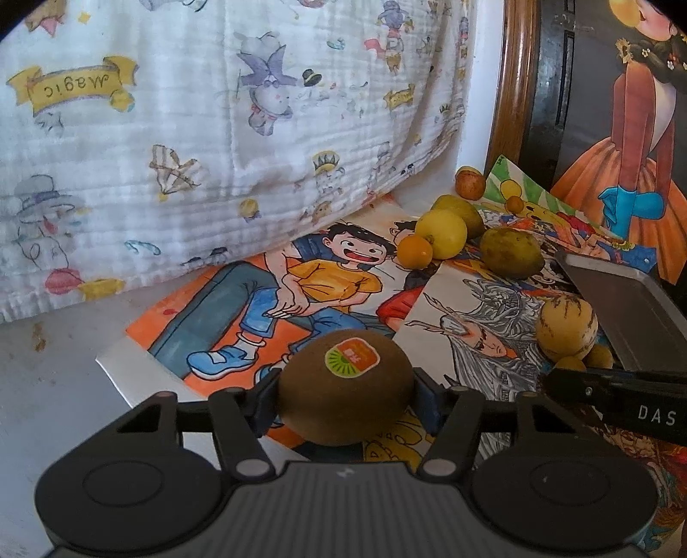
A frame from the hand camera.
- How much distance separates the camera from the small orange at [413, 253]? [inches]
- Looks like 11.6 inches.
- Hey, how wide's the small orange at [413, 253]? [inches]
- Maybe 1.4 inches.
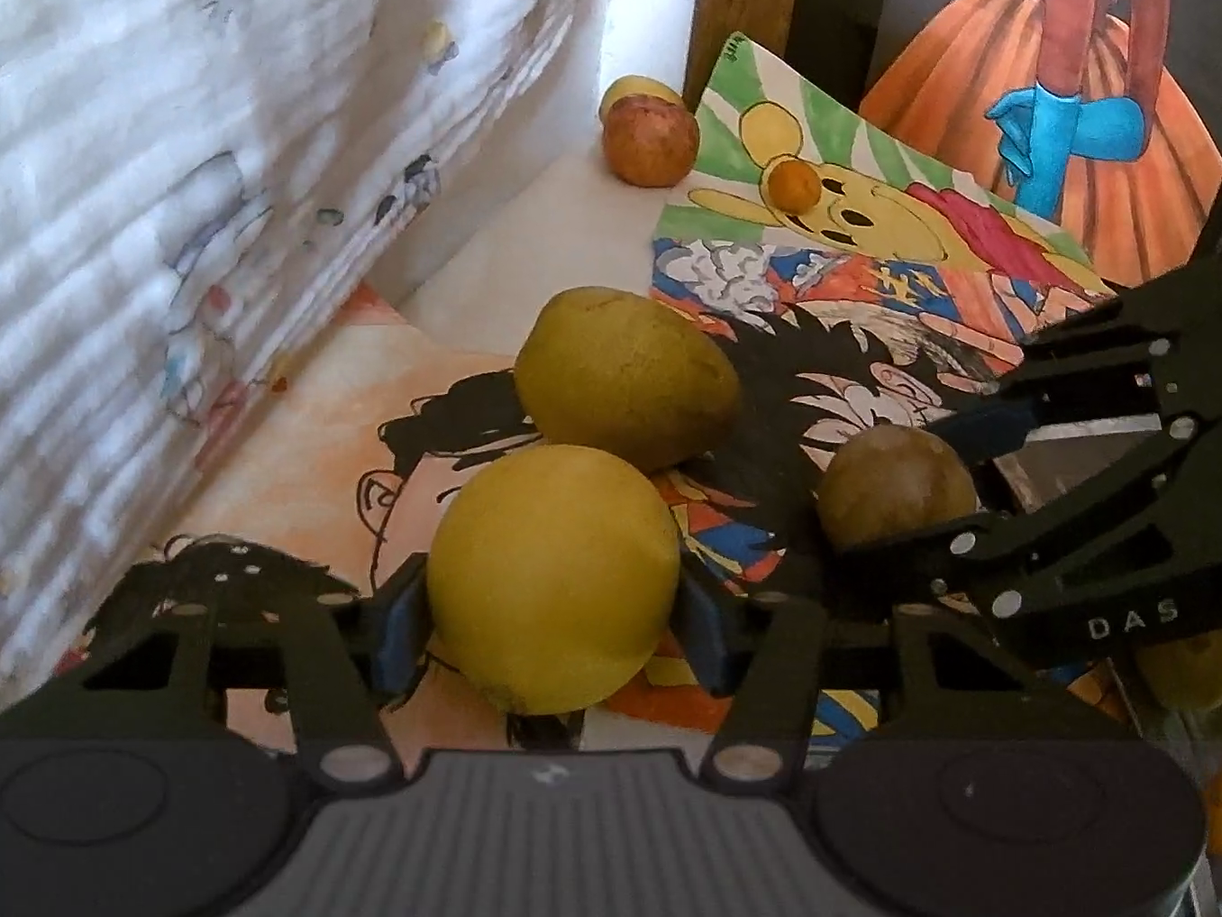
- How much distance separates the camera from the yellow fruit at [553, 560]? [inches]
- Looks like 4.8 inches.
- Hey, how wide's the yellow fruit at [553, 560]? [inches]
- Maybe 2.0 inches.
